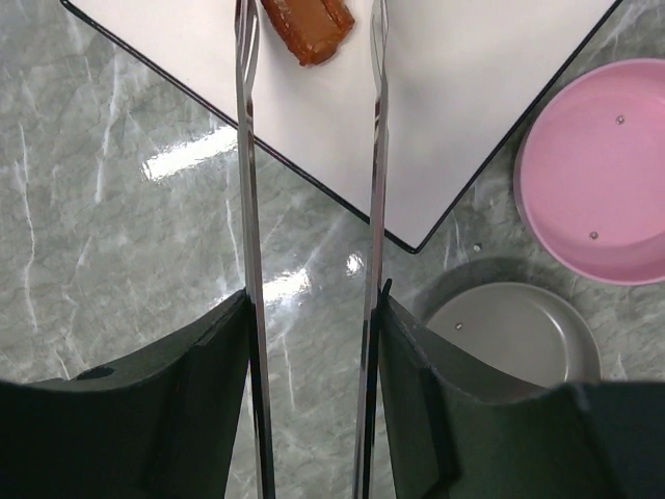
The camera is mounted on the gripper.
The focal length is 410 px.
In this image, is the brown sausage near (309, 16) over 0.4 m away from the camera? no
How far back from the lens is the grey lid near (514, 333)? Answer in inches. 10.0 in
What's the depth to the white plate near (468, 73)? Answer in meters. 0.207 m
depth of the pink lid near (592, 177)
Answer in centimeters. 22.5 cm
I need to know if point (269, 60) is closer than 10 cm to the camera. no
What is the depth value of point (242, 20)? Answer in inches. 7.7 in
